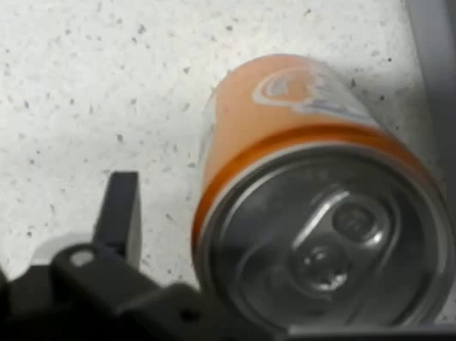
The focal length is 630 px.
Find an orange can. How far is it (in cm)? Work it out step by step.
Location: (325, 250)
Edges: (201, 192), (439, 192)
Size in pixels = 439 − 201 = 238 px
Physical size ≈ 4.9 cm
Depth = focal length × physical size / size in pixels = 630 × 4.9 / 238 = 13.0 cm
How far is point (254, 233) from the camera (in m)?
0.134
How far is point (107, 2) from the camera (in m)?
0.221
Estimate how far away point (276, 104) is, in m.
0.155
